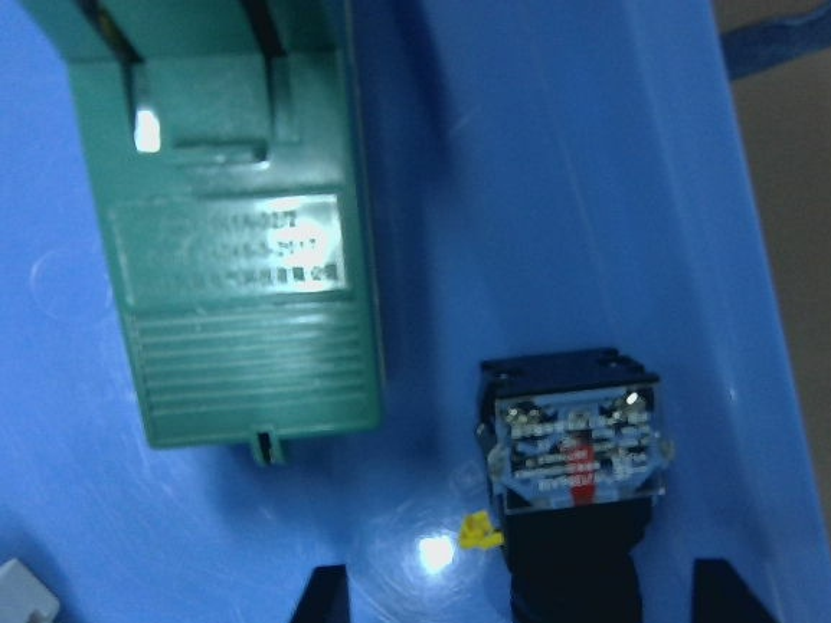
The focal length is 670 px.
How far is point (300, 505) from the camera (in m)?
0.159
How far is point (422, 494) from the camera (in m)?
0.161
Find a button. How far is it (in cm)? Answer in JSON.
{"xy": [578, 475], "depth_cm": 13.4}
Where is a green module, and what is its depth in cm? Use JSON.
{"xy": [238, 288], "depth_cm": 11.5}
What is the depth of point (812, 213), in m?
0.154
